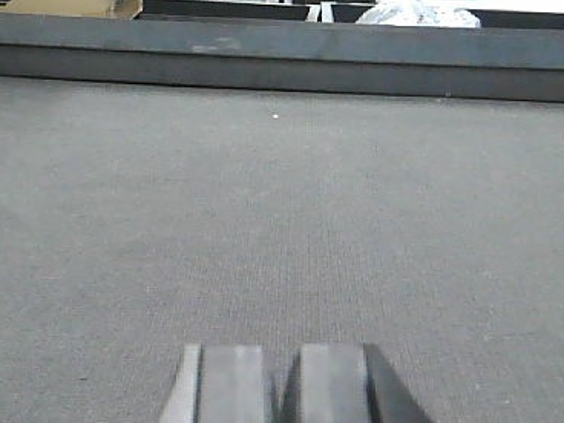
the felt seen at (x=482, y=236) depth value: 54.9 centimetres
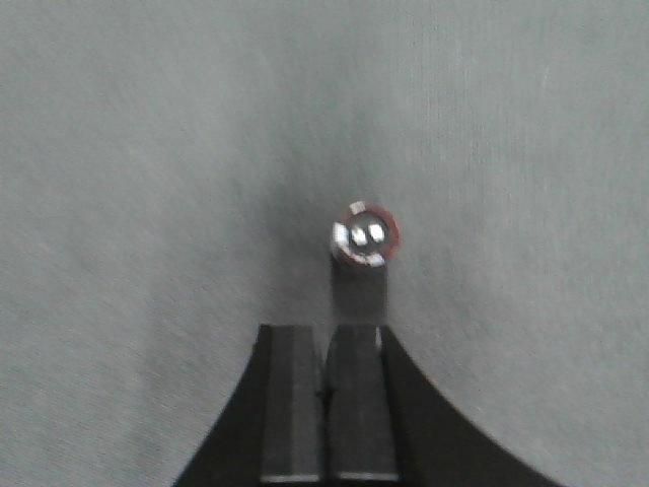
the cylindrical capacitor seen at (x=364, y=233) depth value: 23.4 centimetres
